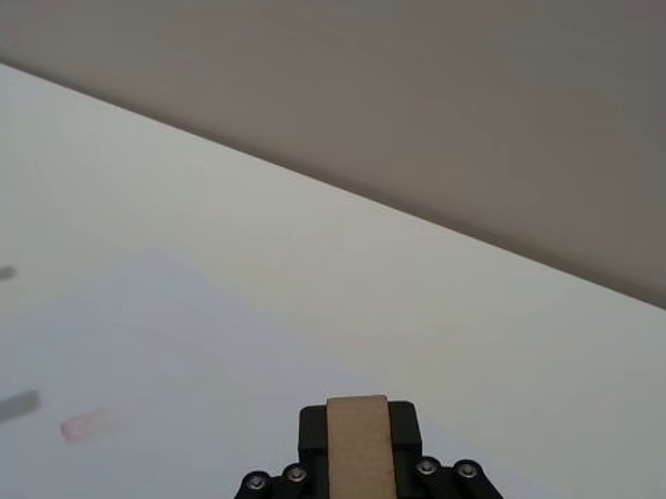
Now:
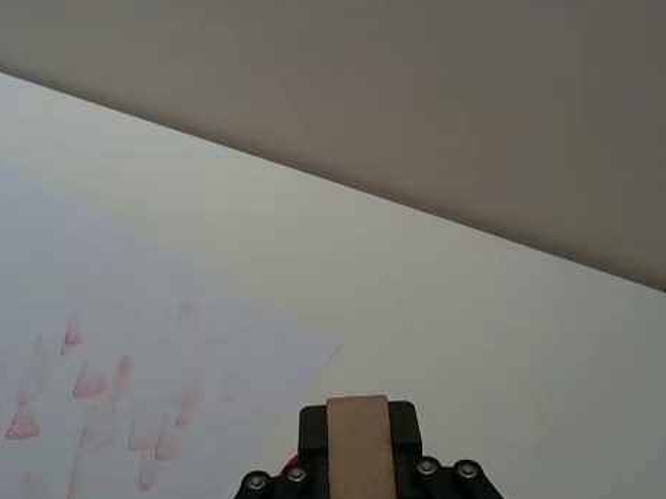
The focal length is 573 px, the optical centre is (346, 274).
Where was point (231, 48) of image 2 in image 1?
[505, 127]
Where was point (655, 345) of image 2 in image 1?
out of view
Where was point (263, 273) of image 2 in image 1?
[585, 486]
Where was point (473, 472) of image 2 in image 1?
on the gripper
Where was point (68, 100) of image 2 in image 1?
[286, 184]
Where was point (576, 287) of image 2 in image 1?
out of view
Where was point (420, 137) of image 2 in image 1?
out of view
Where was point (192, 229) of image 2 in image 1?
[470, 399]
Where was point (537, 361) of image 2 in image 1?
out of view
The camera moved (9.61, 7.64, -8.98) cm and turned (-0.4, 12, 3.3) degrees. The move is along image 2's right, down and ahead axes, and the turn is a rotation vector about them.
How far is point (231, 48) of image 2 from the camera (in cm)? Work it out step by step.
Match in image 1: (505, 127)
Lens distortion: small
Corrected for the turn = (505, 127) rotated by (0.4, -12, -3.3) degrees = (373, 122)
Shift in x = 373 − 231 = 142 px
Pixels from centre = 373 − 346 = 27 px
Depth = (focal length × move right − pixels from centre × move ahead) / shift = (573 × 9.61 − 27 × (-8.98)) / 142 = (5506.53 − (-242.46)) / 142 = 5748.99 / 142 = 40.5 cm
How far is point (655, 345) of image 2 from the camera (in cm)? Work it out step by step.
Match in image 1: out of view, so can't triangulate
Depth ≈ 33.5 cm
